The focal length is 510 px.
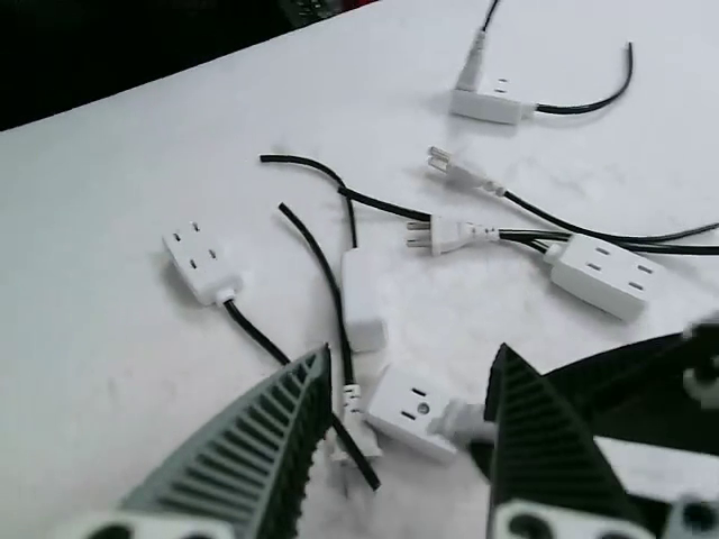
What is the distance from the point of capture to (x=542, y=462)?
0.081m

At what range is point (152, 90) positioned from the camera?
344 millimetres

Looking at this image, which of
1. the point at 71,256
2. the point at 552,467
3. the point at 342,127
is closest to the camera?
the point at 552,467

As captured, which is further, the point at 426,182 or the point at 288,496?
the point at 426,182

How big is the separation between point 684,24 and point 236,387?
0.365 m

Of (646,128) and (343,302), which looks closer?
(343,302)

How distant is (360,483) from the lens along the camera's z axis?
0.213m

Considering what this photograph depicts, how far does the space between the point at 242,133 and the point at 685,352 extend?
27.5 cm

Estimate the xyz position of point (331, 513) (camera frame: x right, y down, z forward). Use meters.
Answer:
(-0.006, 0.101, 0.208)

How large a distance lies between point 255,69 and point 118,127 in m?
0.097

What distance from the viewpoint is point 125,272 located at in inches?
10.71

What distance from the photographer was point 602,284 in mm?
244

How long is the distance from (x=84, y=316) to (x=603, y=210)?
0.907 ft

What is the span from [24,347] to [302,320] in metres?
0.138

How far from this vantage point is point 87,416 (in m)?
0.235

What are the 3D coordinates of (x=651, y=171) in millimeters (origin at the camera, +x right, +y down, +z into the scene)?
(167, -51, 283)

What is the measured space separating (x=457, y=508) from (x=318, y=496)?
0.057 meters

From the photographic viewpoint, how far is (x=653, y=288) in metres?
0.242

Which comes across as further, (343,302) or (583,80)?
(583,80)

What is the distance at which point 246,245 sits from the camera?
280mm

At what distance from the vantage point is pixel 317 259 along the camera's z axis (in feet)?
0.902

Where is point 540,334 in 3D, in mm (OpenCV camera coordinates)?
(91, 33, 242)

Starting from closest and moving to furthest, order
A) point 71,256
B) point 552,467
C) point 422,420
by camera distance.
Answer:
point 552,467
point 422,420
point 71,256
